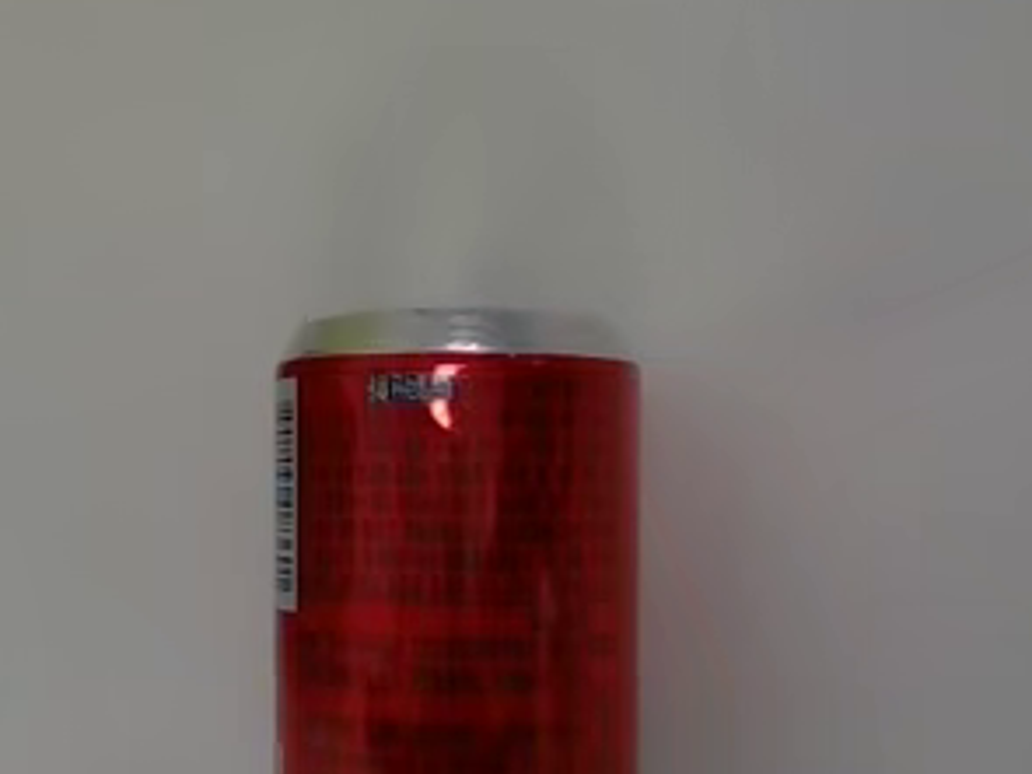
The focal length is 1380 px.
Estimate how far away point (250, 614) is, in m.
0.246
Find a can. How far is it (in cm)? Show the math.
Position in the image: (453, 709)
Edge pixels: (278, 712), (638, 712)
Size in pixels = 638 - 278 = 360 px
Physical size ≈ 4.9 cm
Depth = focal length × physical size / size in pixels = 1380 × 4.9 / 360 = 18.8 cm
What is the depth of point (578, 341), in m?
0.211
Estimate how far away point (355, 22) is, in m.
0.238
